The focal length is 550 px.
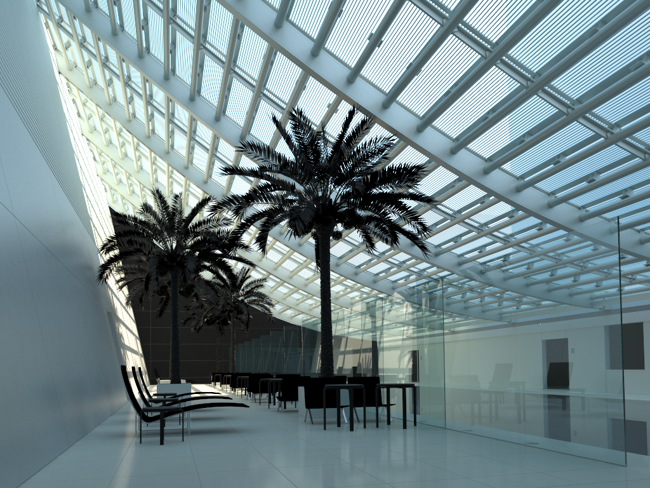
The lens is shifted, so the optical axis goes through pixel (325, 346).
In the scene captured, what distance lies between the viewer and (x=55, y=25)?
760 inches

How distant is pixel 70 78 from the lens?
72.9 feet

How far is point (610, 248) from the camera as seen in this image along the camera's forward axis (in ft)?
19.6

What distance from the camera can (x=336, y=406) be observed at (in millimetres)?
10592

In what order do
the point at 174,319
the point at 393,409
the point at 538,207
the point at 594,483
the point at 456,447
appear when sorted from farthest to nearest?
the point at 174,319, the point at 538,207, the point at 393,409, the point at 456,447, the point at 594,483

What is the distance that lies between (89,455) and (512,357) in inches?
226

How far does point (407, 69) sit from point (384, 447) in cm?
843

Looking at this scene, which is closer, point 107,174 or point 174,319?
point 174,319

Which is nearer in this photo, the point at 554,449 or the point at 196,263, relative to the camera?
the point at 554,449

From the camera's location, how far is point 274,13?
39.3 feet

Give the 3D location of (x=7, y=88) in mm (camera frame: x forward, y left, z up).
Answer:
(9421, 5409, 4395)

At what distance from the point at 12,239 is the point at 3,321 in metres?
1.83

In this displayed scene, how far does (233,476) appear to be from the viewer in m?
5.52

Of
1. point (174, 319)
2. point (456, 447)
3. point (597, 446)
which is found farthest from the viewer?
point (174, 319)

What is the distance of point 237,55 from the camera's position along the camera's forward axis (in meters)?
14.5

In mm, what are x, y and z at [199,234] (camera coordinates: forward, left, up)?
(15967, 3617, 3237)

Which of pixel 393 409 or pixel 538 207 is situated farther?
pixel 538 207

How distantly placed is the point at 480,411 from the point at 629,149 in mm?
6402

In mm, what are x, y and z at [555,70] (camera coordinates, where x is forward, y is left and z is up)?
(9508, -3953, 4741)

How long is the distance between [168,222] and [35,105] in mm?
4757

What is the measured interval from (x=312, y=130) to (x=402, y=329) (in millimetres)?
4633

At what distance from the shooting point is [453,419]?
9.29 meters

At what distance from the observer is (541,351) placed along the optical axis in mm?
7088
